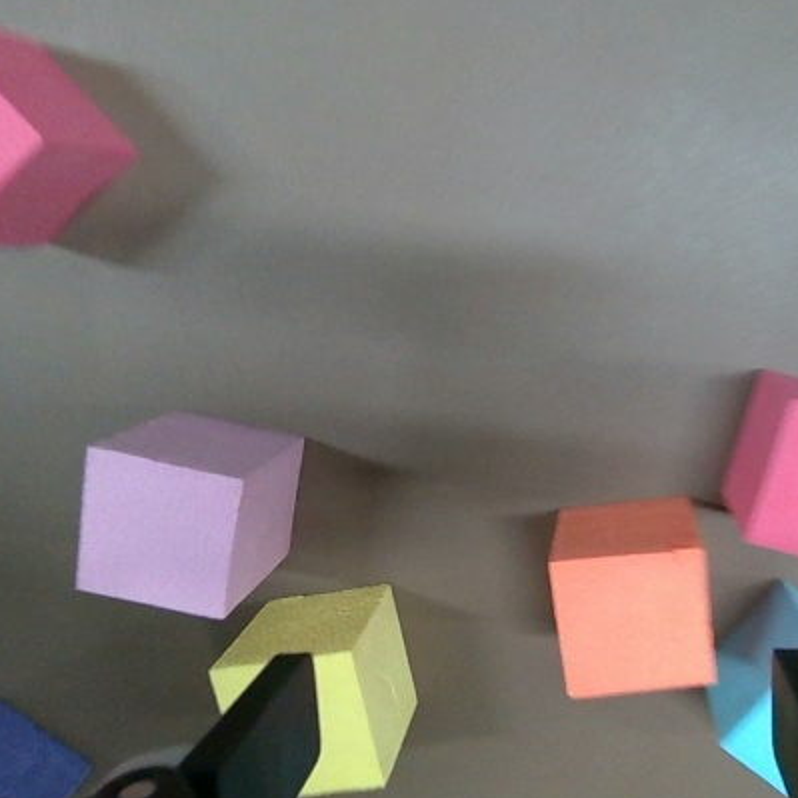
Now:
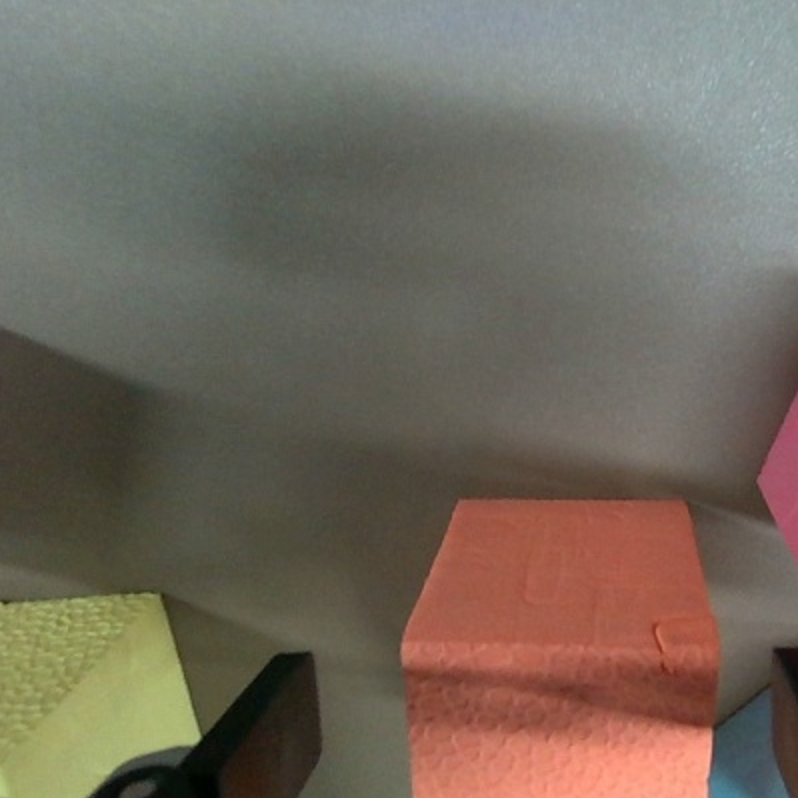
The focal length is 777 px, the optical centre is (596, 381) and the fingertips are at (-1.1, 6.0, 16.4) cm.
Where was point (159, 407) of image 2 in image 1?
[390, 476]
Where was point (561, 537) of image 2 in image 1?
[619, 517]
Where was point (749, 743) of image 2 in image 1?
[742, 638]
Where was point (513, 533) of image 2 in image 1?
[594, 519]
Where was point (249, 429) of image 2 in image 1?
[438, 484]
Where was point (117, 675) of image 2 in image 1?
[380, 623]
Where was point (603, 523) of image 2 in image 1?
[640, 509]
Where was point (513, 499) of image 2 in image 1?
[591, 505]
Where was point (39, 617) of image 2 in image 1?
[327, 599]
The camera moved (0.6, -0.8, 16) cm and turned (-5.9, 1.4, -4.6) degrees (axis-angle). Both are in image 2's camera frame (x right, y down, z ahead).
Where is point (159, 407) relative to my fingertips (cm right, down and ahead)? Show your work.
Match in image 1: (390, 476)
Lens distortion: small
With the camera's turn undone = (390, 476) rotated by (5.9, -1.4, 4.6) degrees = (367, 378)
Parallax in x = 367 - 159 = 208 px
Pixels from centre = 367 - 596 = -229 px
Depth = (focal length * move right - pixels from centre * move ahead) / parallax = (777 * 0.6 - (-229) * 16) / 208 = (466.2 - (-3664)) / 208 = 4130.2 / 208 = 19.9 cm
Right of the camera = (x - centre x) * depth / focal length = (159 - 596) * 19.9 / 777 = -11.2 cm
Down from the camera = (y - centre y) * depth / focal length = (407 - 381) * 19.9 / 777 = 0.7 cm
From the fingertips = (right, down, depth) - fingertips = (-11.2, 0.7, 19.9) - (-1.1, 6.0, 16.4) = (-10.1, -5.3, 3.5) cm
Would closing now pinch that exact spot? no
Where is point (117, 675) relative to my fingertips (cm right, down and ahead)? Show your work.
Match in image 1: (380, 623)
Lens distortion: small
With the camera's turn undone = (380, 623) rotated by (5.9, -1.4, 4.6) degrees = (350, 521)
Parallax in x = 350 - 117 = 233 px
Pixels from centre = 350 - 596 = -246 px
Depth = (focal length * move right - pixels from centre * move ahead) / parallax = (777 * 0.6 - (-246) * 16) / 233 = (466.2 - (-3936)) / 233 = 4402.2 / 233 = 18.9 cm
Right of the camera: about -11.8 cm
Down from the camera: about 7.2 cm
From the fingertips = (right, down, depth) - fingertips = (-11.8, 7.2, 18.9) - (-1.1, 6.0, 16.4) = (-10.7, 1.2, 2.5) cm
Would closing now pinch that exact spot? no
